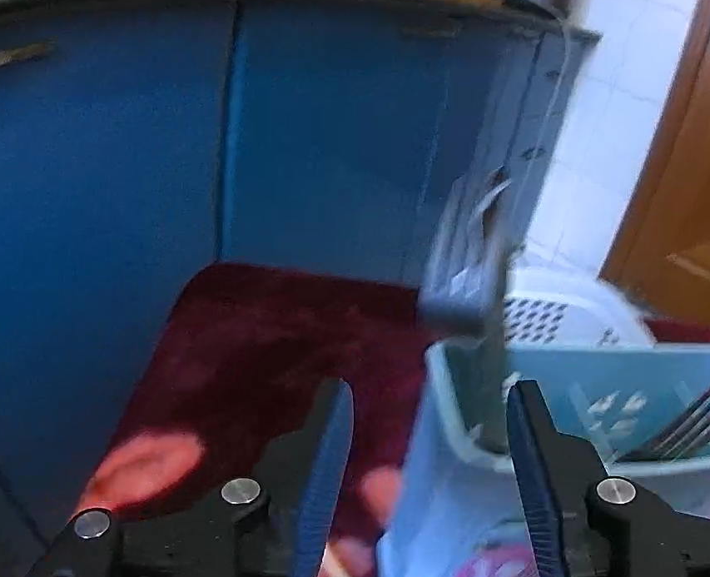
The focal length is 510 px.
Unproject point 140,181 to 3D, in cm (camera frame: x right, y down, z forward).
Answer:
(-22.9, -10.7, 50.0)

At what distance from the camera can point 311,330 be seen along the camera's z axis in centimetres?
39.2

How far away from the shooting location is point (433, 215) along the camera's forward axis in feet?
3.48

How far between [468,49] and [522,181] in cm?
62.0

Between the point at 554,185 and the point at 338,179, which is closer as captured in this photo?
the point at 338,179

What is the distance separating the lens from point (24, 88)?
13.82 inches

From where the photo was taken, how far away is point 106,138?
1.460ft

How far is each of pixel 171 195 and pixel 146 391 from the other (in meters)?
0.29

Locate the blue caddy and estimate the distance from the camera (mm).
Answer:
[448, 522], 159 mm

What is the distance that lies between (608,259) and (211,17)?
4.792ft

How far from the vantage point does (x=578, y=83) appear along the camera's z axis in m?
1.38

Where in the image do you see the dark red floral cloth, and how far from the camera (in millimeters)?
(245,356), 359 millimeters

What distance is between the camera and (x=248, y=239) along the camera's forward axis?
2.224 feet

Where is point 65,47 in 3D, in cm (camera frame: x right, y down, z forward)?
(-26.1, -19.9, 36.0)

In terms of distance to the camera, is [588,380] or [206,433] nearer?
[588,380]

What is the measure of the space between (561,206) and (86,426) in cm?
149.6

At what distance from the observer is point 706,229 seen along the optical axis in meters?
1.28

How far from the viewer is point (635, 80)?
4.143 feet

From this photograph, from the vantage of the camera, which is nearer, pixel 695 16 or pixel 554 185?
pixel 695 16
